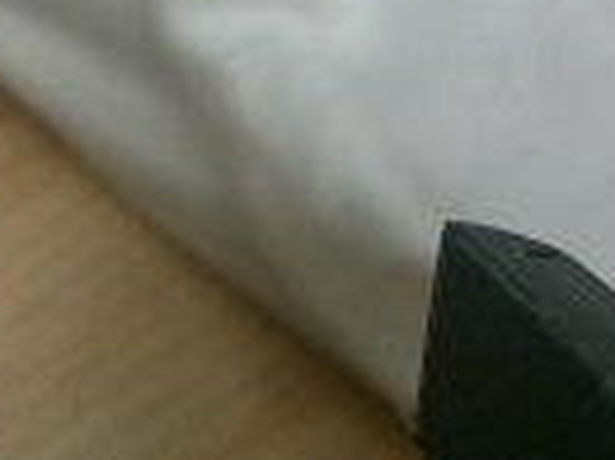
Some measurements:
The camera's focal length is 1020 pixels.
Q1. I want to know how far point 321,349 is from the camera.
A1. It's about 16.3 cm away.

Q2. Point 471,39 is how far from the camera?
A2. Estimated at 17.8 cm.

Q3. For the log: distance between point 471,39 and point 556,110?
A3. It comes to 1.8 cm.

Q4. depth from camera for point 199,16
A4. I'd estimate 16.2 cm.

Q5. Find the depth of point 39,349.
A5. About 15.6 cm from the camera.

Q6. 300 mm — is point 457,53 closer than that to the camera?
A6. yes

